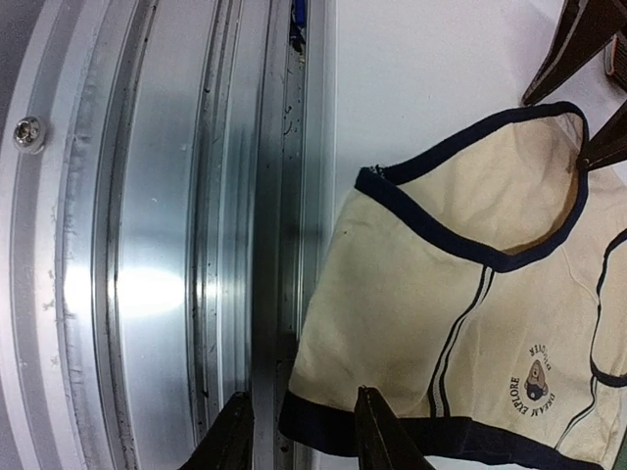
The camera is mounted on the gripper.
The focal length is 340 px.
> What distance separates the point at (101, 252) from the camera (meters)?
0.09
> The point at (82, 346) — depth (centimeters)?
8
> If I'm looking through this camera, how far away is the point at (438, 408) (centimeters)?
12
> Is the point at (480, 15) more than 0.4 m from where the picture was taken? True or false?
false
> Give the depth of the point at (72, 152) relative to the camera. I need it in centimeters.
8
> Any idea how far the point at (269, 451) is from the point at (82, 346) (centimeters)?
8
